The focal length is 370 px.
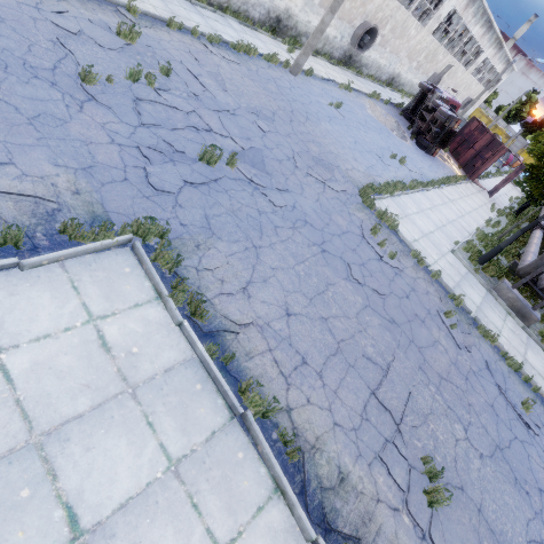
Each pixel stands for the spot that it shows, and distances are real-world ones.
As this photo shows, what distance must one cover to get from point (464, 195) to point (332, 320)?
1904 centimetres

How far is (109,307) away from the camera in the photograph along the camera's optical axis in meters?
5.04

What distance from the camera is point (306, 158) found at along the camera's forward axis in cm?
1176

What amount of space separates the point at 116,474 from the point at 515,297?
1412cm

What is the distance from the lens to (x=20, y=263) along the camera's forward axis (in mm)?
4638

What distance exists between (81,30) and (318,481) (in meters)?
11.1

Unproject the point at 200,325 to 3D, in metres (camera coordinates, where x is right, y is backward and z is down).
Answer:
(-1.04, -5.54, 0.78)

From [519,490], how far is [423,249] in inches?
288

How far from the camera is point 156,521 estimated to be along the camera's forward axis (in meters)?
3.95

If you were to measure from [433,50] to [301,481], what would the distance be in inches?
1589

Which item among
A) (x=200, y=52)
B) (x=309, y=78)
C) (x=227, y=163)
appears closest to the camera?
(x=227, y=163)

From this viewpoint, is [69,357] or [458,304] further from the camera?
[458,304]

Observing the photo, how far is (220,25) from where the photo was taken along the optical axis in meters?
15.8

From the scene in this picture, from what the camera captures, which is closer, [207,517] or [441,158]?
[207,517]

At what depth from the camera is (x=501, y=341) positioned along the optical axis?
11370 mm

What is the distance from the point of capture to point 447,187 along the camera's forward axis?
68.3 feet

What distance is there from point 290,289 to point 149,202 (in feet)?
10.2

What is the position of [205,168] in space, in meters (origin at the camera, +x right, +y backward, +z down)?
(-1.48, -8.19, -2.34)

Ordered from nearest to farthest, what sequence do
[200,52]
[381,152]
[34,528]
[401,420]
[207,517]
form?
1. [34,528]
2. [207,517]
3. [401,420]
4. [200,52]
5. [381,152]

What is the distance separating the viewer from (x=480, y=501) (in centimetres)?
663

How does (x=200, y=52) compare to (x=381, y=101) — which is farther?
(x=381, y=101)

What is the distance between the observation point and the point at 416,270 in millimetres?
11148

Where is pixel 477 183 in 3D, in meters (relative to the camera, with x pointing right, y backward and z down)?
(15.52, -26.59, -6.70)
